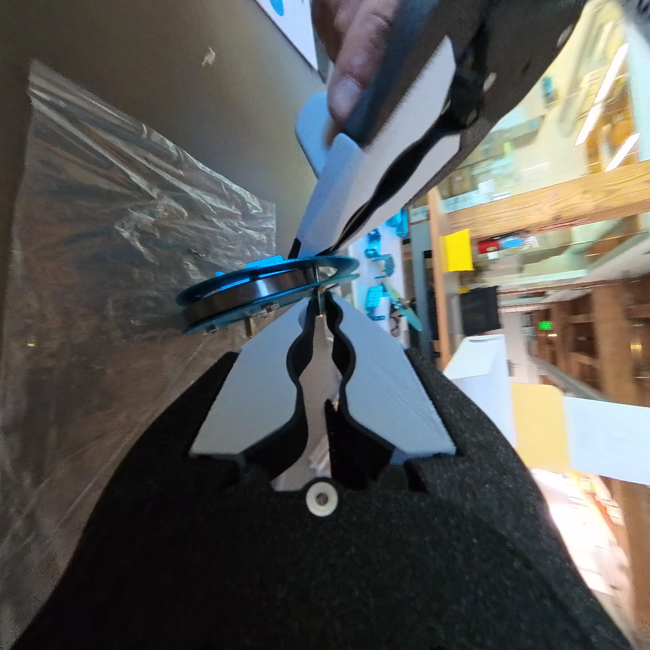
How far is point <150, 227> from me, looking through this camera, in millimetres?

178 mm

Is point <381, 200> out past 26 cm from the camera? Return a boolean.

False

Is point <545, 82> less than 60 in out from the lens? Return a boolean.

False

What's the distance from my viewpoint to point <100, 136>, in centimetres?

15.8 cm

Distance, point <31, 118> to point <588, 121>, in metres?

5.288 m

